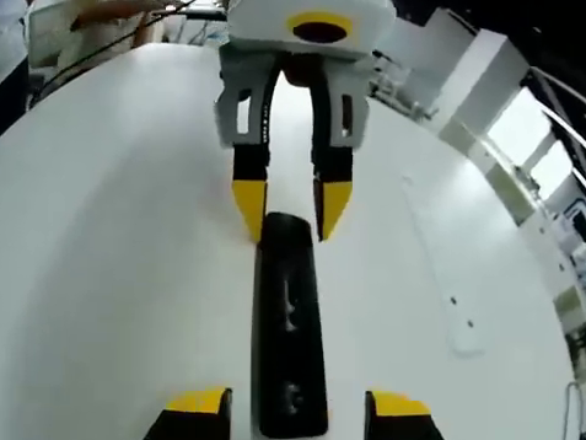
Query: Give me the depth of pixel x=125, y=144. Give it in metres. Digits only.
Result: 0.213
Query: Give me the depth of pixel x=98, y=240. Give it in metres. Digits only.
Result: 0.141
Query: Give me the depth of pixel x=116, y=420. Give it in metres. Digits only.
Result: 0.077
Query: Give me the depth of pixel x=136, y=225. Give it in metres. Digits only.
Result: 0.160
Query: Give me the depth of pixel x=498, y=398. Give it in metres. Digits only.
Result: 0.158
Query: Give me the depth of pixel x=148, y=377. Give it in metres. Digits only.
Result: 0.101
